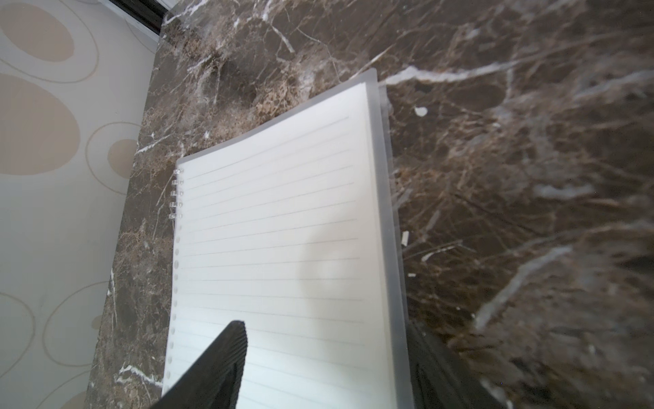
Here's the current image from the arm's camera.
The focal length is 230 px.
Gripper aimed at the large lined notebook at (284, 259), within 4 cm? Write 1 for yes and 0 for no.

1

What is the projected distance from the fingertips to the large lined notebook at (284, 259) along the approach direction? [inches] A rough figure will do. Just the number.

2

